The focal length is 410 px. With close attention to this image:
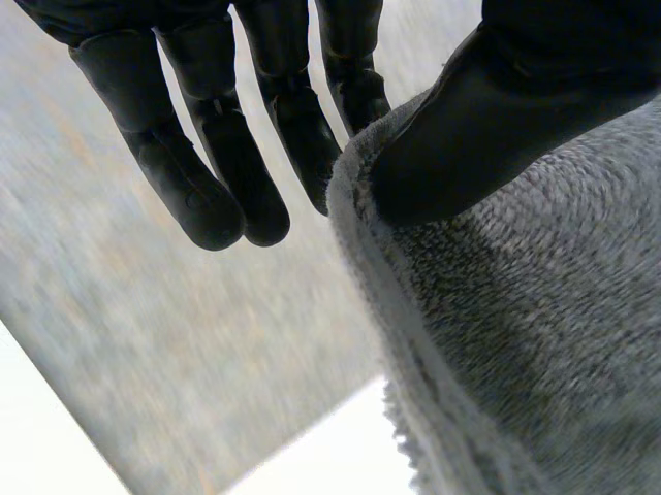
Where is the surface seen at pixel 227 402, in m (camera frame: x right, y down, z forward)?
(-0.169, 0.248, 0.657)

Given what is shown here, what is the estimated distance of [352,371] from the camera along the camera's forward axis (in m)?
0.71

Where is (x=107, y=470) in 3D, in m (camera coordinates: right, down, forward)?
(-0.334, 0.329, 0.599)

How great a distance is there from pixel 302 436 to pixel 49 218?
0.53 meters

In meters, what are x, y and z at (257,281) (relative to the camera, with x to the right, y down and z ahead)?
(-0.122, 0.050, 0.670)

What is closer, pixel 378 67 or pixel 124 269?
pixel 124 269

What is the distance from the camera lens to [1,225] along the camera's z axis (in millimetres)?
583

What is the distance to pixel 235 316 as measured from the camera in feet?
2.17

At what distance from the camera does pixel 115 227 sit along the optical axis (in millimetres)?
619

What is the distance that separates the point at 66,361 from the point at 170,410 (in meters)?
0.17

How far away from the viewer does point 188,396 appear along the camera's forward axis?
64.3 cm

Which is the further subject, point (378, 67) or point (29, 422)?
point (378, 67)

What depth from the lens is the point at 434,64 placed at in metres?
0.75

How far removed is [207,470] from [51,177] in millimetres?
515

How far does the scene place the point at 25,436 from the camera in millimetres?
574

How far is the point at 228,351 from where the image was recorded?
658mm

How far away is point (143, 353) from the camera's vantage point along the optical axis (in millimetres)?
627

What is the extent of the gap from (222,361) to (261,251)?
190 millimetres

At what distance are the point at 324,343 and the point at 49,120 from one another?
55.1 centimetres

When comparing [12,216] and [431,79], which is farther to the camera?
[431,79]

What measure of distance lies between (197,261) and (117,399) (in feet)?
0.80
